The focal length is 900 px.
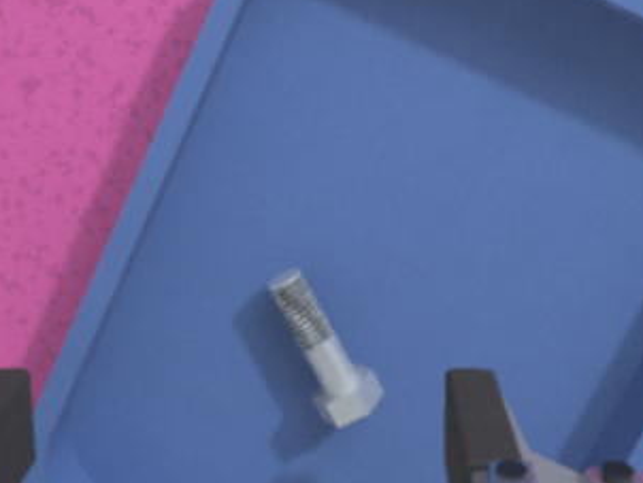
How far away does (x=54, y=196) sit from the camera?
197mm

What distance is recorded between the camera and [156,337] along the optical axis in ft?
0.664

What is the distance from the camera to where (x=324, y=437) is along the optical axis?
0.208 m

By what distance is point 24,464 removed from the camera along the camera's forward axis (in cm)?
17.0

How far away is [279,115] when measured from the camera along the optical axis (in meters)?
0.186

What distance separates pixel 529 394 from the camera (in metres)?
0.203

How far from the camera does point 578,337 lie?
0.652 feet

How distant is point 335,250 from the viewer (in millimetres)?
195

